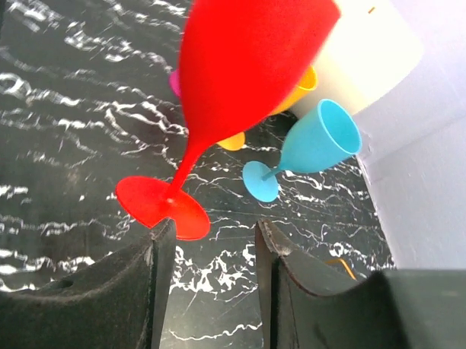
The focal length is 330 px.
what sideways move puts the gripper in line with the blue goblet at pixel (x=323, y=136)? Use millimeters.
Roughly 124 millimeters to the right.
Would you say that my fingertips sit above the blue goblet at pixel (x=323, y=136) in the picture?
No.
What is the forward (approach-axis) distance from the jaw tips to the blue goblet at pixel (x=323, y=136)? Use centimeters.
Still 22.2 centimeters.
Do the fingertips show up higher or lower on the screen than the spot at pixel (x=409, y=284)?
In the picture, the fingertips appear higher than the spot at pixel (x=409, y=284).
